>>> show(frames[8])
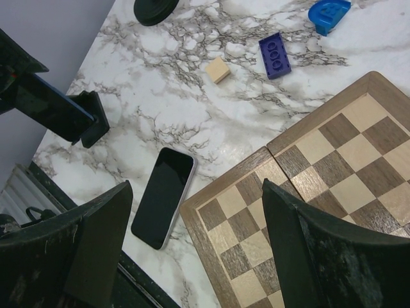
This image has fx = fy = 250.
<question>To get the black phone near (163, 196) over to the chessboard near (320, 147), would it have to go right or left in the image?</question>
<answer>Right</answer>
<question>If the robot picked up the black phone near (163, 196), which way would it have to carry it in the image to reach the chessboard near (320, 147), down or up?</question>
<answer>Up</answer>
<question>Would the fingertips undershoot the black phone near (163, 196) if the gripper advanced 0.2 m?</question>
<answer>No</answer>
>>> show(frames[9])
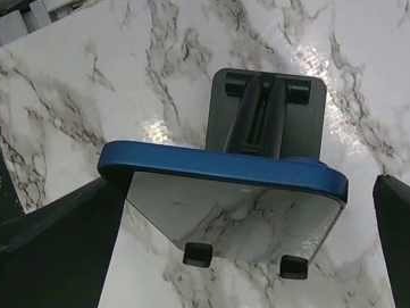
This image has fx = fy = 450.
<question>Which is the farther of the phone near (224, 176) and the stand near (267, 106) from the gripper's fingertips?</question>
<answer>The stand</answer>
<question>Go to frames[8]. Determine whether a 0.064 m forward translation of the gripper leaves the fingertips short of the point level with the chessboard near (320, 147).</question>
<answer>Yes</answer>
